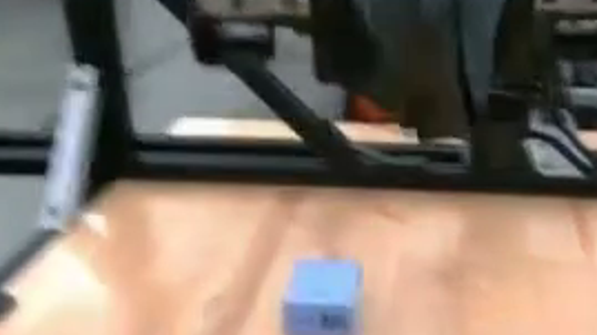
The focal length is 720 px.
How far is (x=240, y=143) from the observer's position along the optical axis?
2.390 ft

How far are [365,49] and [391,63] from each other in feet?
0.071

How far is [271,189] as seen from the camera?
26.42 inches

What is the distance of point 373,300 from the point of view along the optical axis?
1.581 ft

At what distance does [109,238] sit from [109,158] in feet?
0.409

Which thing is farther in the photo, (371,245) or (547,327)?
(371,245)

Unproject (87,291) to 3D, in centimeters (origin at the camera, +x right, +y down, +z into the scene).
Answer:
(-14.7, 8.8, 51.2)

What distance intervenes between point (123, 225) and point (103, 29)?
0.172 metres

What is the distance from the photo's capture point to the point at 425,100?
0.739ft

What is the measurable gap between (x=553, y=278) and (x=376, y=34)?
32.4 cm

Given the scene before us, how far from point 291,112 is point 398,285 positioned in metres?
0.223

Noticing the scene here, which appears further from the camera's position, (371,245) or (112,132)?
(112,132)

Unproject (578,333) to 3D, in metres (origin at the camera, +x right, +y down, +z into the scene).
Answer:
(0.178, 0.105, 0.431)

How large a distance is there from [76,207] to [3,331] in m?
0.174

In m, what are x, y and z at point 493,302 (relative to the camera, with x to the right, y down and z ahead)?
(0.133, 0.092, 0.470)

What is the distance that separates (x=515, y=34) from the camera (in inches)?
10.47

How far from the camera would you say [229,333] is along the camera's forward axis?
45.4 centimetres

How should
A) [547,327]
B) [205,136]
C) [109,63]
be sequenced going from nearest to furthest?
1. [547,327]
2. [109,63]
3. [205,136]

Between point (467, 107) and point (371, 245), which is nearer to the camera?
point (467, 107)

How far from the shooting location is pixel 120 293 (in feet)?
1.672

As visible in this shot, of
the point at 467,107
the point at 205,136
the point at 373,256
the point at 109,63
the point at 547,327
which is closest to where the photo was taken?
the point at 467,107

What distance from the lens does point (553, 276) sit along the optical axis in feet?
1.639

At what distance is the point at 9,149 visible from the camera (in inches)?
29.59
